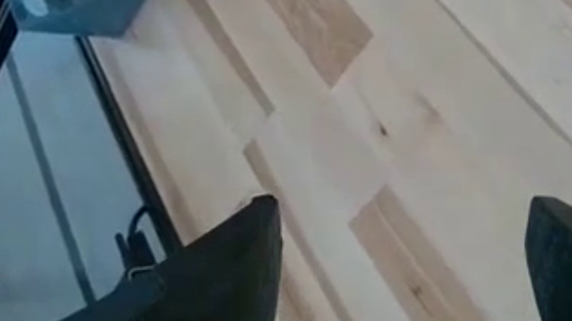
Query: Say whether the surface at 516,258 is located less than 0.6 m from the camera that shot this. Answer yes or no.
Result: Yes.
Query: Relative to the camera, is the surface at 545,53 farther off than the surface at 561,225? Answer yes or no.
Result: Yes.
Query: Is the gap between the camera and the surface at 316,106 smaller than 0.2 m? Answer yes or no.
Result: No.
Query: How far back from the lens is the surface at 469,101 in meters?
Result: 0.310 m.
Query: Tell me how far it is between the surface at 414,44 and the surface at 561,225. [meters]
Result: 0.262 m.
Query: From this vantage point, how far off is the surface at 414,44 in meters?
Result: 0.336 m.
